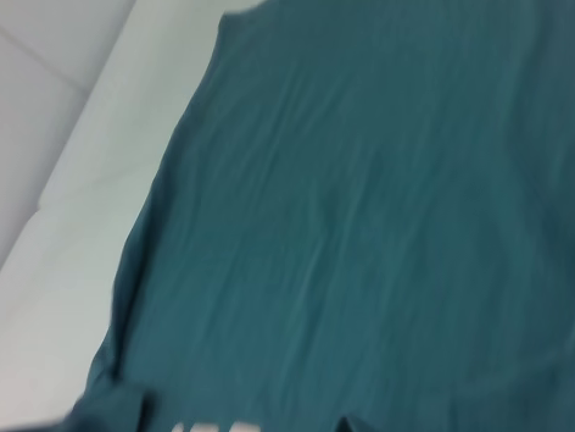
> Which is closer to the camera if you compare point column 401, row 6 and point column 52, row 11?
Point column 401, row 6
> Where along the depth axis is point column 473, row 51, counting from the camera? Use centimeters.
47.4 cm
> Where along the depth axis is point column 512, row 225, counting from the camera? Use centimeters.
37.1 cm
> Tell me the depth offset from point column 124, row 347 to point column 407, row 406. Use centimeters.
-25.0 cm
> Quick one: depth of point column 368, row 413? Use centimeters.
38.4 cm
